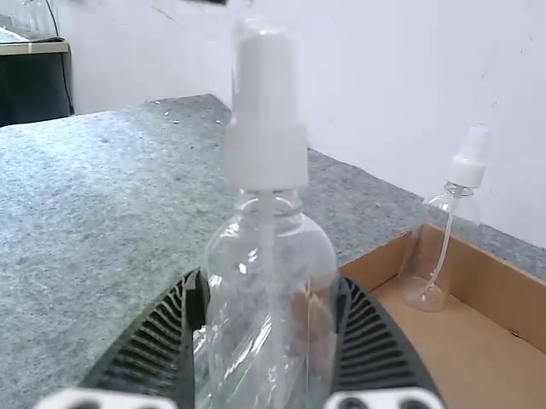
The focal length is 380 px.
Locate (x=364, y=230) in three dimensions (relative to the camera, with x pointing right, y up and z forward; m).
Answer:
(0.090, -0.027, 0.417)

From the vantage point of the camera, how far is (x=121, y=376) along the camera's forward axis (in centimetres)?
8.2

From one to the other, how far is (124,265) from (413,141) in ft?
1.199

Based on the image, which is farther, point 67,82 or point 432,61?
point 67,82

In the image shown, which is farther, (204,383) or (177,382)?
(204,383)

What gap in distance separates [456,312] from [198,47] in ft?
2.073

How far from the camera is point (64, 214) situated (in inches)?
15.09

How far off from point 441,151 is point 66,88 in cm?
119.8

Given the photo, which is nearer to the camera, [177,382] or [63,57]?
[177,382]

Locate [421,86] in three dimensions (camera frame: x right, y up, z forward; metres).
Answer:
(0.168, 0.143, 0.462)

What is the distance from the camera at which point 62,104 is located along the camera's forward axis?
1.251 meters

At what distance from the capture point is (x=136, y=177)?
46.1 centimetres

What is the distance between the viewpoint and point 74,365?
0.798 ft

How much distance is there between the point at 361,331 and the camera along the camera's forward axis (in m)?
0.101

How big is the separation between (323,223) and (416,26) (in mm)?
254

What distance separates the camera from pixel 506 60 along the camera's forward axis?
39.6 centimetres

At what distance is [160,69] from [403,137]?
0.568m

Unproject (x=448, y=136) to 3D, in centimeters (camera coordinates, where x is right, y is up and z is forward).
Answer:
(19.8, 8.2, 45.8)

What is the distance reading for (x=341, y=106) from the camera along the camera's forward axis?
545 mm

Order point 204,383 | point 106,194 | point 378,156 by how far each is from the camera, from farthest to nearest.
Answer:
point 378,156 > point 106,194 > point 204,383

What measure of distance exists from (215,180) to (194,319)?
1.225 ft

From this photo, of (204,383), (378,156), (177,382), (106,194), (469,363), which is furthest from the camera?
(378,156)

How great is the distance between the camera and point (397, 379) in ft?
0.276
